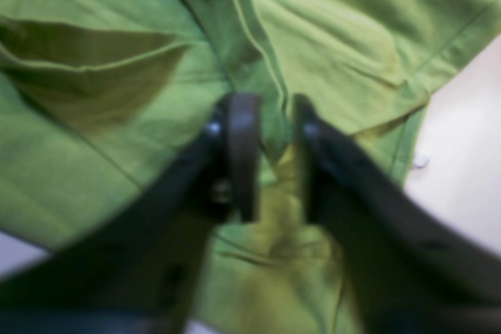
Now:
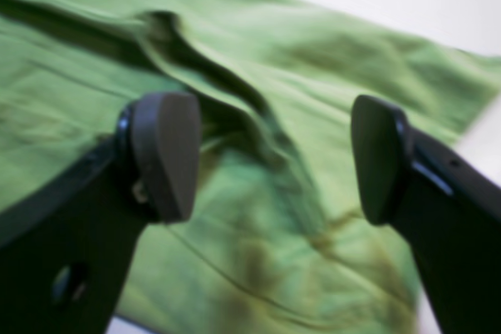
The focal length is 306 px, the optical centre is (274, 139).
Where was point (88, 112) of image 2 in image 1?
[6, 3]
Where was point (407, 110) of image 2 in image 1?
[399, 36]
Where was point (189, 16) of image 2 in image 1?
out of view
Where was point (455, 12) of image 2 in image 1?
out of view
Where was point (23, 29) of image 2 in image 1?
out of view
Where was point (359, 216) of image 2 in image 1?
hidden
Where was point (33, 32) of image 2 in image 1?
out of view
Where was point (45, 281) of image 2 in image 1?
on the gripper
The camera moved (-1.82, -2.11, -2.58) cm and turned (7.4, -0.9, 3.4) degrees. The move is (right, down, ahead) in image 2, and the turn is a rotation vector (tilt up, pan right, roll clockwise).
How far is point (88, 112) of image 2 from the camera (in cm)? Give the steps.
Match in image 1: (6, 3)
Lens distortion: small
Without the rotation = (6, 3) rotated by (-7.4, 0.9, -3.4) degrees = (20, 64)
Shift in x = 20 − 88 = -68 px
Pixels from centre = 20 − 274 = -254 px
Depth = (focal length × move right − pixels from centre × move ahead) ÷ shift = (306 × (-1.82) − (-254) × (-2.58)) ÷ (-68) = (-556.92 − 655.32) ÷ (-68) = -1212.24 ÷ (-68) = 17.8 cm
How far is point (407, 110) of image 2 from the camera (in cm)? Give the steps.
Match in image 1: (399, 36)
Lens distortion: small
Without the rotation = (399, 36) rotated by (-7.4, 0.9, -3.4) degrees = (395, 71)
Shift in y = 71 − 110 = -39 px
Pixels from centre = 71 − 139 = -68 px
Depth = (focal length × move down − pixels from centre × move ahead) ÷ shift = (306 × (-2.11) − (-68) × (-2.58)) ÷ (-39) = (-645.66 − 175.44) ÷ (-39) = -821.1 ÷ (-39) = 21.1 cm
